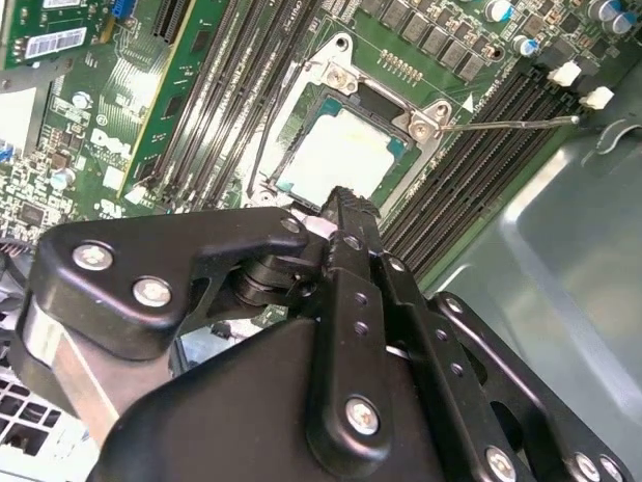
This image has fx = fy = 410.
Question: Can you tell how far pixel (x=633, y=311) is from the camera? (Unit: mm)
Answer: 142

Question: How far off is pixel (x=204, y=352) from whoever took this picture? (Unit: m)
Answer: 0.304

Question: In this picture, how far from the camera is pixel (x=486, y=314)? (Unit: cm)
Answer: 20.3

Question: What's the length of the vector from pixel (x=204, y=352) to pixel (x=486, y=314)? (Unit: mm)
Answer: 202

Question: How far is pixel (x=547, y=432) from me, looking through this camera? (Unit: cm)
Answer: 8.8

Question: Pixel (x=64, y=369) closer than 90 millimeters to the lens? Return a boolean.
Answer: True

